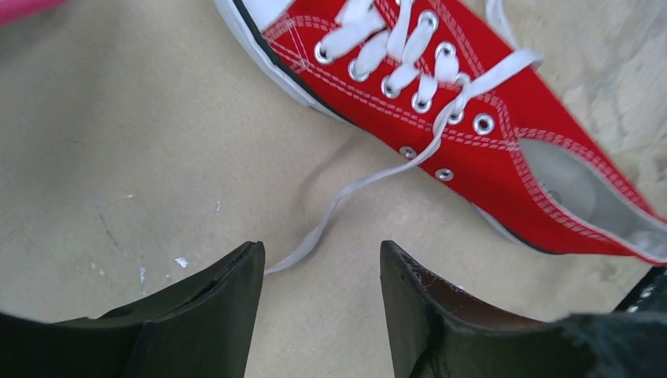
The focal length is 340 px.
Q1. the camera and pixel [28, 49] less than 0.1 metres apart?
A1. no

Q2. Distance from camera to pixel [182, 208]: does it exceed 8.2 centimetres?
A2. yes

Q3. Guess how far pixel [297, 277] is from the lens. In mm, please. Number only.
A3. 195

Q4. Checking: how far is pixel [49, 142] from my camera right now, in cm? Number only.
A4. 17.1

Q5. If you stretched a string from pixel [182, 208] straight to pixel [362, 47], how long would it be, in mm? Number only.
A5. 125

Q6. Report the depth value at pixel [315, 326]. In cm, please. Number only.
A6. 19.9

